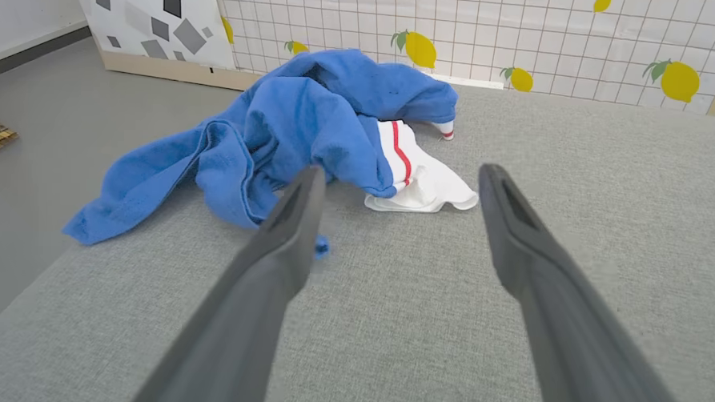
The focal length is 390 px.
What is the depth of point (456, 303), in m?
0.232
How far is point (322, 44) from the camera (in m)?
1.062
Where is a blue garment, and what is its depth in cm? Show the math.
Location: (295, 122)
Opposite edges: (104, 179), (456, 100)
Size in pixels = sqrt((456 - 104)^2 + (179 - 100)^2) = 361 px
True size ≈ 29.2 cm
Distance = focal length * true size / size in pixels = 390 * 29.2 / 361 = 31.5 cm
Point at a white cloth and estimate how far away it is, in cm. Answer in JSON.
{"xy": [431, 186], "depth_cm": 28.9}
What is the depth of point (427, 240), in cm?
27.0
